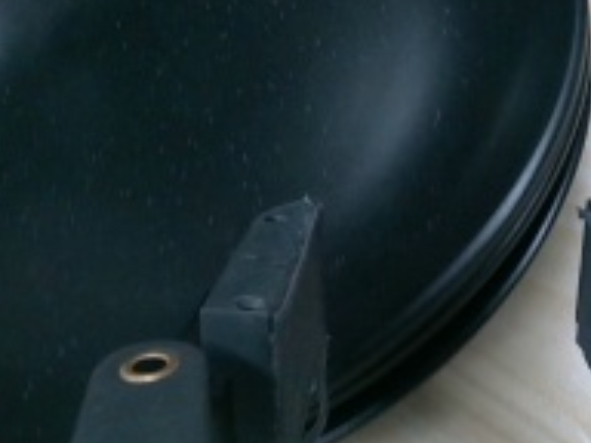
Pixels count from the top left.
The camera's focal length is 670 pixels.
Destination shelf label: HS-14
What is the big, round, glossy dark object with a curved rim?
A black plate or shallow dish
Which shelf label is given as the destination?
The destination shelf label is HS-14.
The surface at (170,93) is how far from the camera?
21.5cm
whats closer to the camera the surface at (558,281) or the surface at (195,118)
the surface at (558,281)
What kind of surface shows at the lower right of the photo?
It is a pale surface that looks like light wood.
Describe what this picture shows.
A close-up of glossy black round dishes that look stacked on a pale wood-like surface, with dark gripper parts in front of them.
